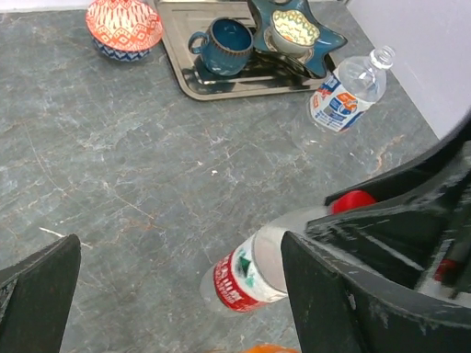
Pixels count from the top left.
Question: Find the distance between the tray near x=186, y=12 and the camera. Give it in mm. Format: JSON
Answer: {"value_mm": 673}

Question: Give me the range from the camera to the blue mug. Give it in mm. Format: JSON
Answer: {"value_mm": 565}

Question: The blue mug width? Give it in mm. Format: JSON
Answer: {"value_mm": 93}

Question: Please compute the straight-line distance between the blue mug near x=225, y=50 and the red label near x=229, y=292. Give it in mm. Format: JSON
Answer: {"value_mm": 386}

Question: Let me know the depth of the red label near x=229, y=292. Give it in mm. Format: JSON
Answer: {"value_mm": 364}

